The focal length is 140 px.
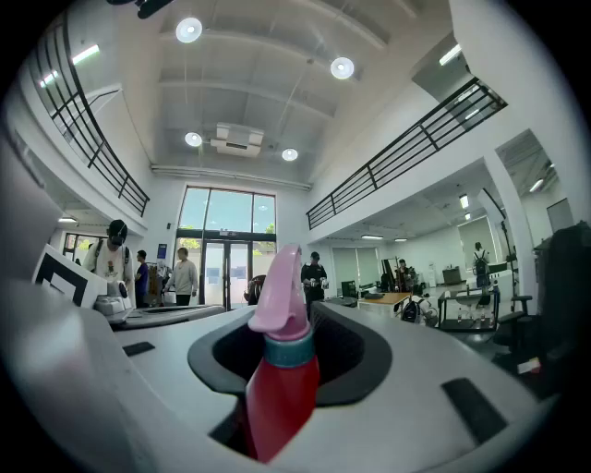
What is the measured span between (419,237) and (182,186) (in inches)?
316.77

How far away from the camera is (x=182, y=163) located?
3156 millimetres

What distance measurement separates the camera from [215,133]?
2959 mm

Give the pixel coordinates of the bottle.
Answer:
[280, 389]

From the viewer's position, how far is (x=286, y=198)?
4.425m

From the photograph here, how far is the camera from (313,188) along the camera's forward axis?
440.6 cm

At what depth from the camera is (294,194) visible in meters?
4.555

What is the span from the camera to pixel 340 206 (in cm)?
320.7

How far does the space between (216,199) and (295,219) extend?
2474 mm

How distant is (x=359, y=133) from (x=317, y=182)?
1.910 meters

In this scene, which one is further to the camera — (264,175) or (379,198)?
(264,175)

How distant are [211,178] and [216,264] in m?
2.523

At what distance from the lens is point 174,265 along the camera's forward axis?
9.485 feet

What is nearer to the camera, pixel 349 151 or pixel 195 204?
pixel 349 151

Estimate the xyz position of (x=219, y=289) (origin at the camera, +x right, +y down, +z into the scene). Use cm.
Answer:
(-197.7, 140.1, 328.3)

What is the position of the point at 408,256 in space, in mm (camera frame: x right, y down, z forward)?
(4366, 771, 4466)

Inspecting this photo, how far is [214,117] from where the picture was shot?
2.555 metres

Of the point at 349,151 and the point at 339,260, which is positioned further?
the point at 339,260
